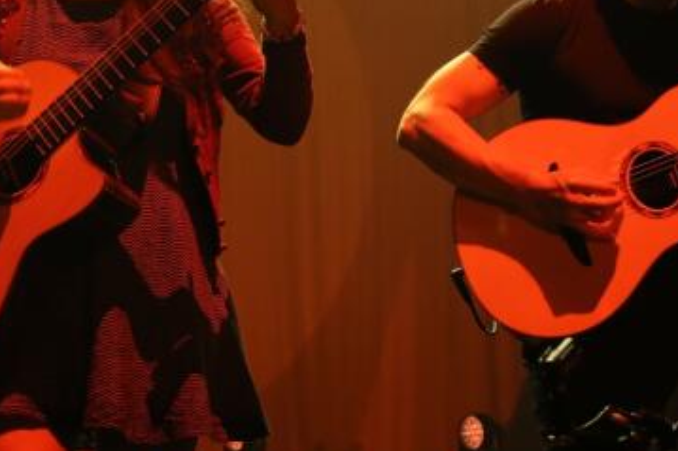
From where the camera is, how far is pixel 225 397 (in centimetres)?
247

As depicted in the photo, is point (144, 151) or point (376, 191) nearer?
point (144, 151)

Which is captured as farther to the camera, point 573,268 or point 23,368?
point 573,268

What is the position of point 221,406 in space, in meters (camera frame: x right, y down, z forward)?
(-0.20, 0.32, 2.46)

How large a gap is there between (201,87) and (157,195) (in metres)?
0.23

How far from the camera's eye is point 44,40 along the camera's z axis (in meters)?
2.61

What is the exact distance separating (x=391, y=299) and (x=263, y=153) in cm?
100

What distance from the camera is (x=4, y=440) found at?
2.30 meters

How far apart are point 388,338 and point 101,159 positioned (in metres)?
4.76

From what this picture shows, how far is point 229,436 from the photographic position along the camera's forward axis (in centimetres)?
246

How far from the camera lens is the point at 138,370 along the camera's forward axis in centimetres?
239

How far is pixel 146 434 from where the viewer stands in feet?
7.76

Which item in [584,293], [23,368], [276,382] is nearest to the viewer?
[23,368]

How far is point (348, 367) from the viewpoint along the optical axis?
23.1 ft

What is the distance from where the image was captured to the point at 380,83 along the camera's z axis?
726 centimetres

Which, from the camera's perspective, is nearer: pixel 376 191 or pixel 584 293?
pixel 584 293

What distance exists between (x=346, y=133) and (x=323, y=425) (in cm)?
150

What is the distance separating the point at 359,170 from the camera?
23.6 feet

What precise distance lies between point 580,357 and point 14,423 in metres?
1.11

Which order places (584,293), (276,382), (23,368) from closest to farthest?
(23,368)
(584,293)
(276,382)

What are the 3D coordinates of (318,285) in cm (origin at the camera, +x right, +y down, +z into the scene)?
(-10, 31, 707)

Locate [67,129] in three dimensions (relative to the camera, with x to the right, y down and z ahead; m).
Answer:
(-0.48, -0.17, 2.45)

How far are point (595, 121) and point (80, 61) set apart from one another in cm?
111
